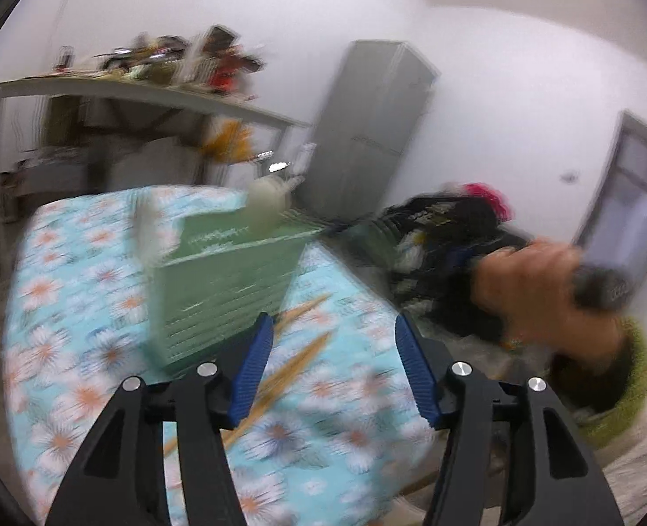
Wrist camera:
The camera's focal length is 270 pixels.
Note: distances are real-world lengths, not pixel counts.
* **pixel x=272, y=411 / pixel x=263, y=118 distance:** 844 millimeters
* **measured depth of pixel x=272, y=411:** 236 millimeters
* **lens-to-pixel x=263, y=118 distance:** 787 millimeters
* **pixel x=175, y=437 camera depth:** 170 millimeters
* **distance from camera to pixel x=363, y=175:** 2122 millimeters
